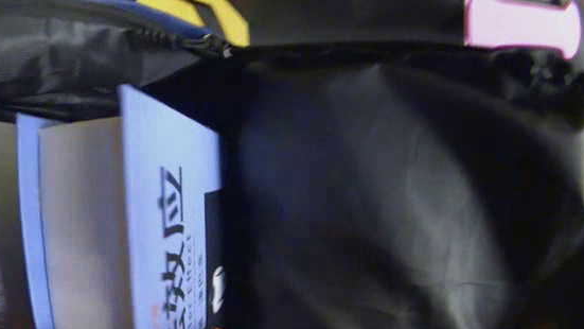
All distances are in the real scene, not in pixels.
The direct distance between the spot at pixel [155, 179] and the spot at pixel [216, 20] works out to 37.4 centimetres.
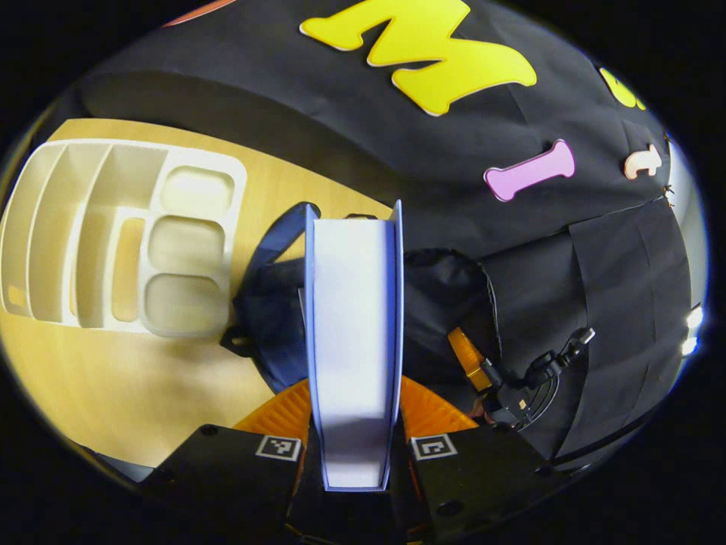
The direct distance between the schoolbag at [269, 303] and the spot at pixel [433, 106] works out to 50.6 centimetres.
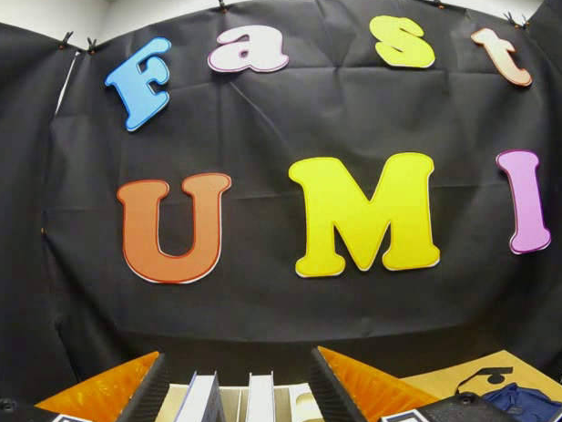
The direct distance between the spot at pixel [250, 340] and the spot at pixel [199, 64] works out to 80.0 centimetres.
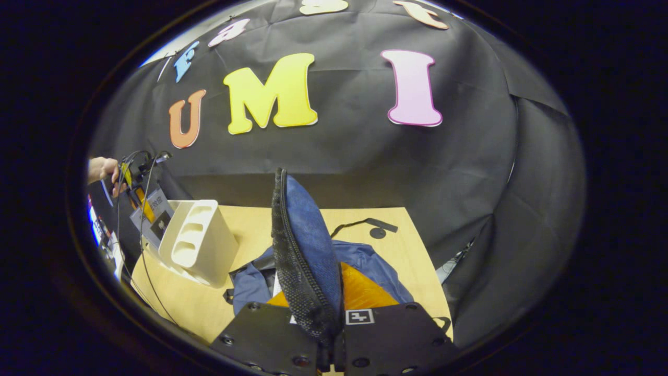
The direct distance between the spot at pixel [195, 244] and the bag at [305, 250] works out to 37.9 centimetres.
